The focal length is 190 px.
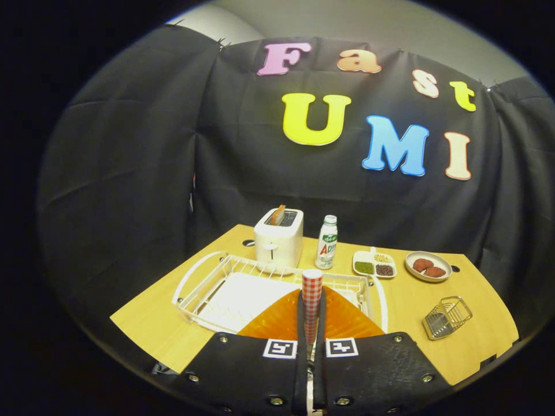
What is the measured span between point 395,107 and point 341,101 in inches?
10.47

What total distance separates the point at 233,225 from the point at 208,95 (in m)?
0.807

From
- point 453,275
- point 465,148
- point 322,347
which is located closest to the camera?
point 322,347

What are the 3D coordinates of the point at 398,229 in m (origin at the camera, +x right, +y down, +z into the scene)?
(0.576, 0.118, 0.776)

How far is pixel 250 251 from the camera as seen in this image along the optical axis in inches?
25.98

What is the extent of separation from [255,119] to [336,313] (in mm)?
882

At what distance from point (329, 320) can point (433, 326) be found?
1.354 ft

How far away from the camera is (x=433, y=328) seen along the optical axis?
22.4 centimetres

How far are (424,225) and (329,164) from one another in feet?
1.935

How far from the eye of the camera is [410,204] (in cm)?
73.5

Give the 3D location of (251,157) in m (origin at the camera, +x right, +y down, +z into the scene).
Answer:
(-0.125, -0.259, 0.823)

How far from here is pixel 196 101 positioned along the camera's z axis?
2.416 ft

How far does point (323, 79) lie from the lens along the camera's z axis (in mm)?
686

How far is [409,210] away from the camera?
74.3 cm

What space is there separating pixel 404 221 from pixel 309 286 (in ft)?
2.872

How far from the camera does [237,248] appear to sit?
67.5cm

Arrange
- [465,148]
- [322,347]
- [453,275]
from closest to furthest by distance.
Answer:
[322,347], [453,275], [465,148]

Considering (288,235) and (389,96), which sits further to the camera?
(389,96)

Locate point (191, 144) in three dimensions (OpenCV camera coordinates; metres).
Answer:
(-0.429, -0.347, 0.807)

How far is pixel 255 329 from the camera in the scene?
82mm

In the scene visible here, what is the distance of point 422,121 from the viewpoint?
2.067ft

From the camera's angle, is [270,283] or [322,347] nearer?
[322,347]
